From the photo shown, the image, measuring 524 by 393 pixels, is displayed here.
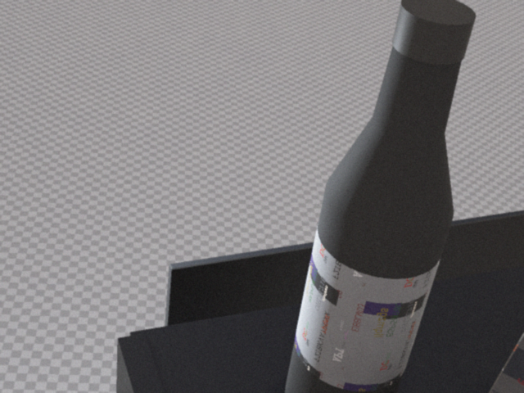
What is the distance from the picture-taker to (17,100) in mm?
3167

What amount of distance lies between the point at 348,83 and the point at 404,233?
131.19 inches

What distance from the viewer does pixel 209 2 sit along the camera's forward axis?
13.742ft

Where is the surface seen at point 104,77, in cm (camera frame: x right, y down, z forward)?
(-65.8, -49.7, 340.1)

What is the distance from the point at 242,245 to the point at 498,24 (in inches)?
98.15

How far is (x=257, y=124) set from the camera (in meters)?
3.239

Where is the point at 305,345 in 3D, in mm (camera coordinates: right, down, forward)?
(22, 76, 413)

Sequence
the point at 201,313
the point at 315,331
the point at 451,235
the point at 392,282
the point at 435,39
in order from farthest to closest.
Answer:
1. the point at 451,235
2. the point at 201,313
3. the point at 315,331
4. the point at 392,282
5. the point at 435,39

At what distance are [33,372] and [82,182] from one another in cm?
85.1

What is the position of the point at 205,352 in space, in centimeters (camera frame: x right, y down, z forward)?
(-3.2, 9.0, 47.2)

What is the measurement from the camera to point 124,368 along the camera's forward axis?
0.460 metres

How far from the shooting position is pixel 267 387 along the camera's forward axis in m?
0.456

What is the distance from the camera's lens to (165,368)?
45.8cm

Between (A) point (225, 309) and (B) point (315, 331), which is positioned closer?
(B) point (315, 331)

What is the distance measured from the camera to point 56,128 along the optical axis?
3033mm

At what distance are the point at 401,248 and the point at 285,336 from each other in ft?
0.510

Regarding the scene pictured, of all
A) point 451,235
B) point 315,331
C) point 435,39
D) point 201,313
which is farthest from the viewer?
point 451,235

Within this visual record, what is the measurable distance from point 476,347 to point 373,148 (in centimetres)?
20.9

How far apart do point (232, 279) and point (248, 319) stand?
282 millimetres

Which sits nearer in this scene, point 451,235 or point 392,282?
point 392,282

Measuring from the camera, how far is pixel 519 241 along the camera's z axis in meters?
0.910

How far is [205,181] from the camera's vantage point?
9.420 feet

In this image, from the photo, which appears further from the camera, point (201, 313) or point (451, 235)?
point (451, 235)
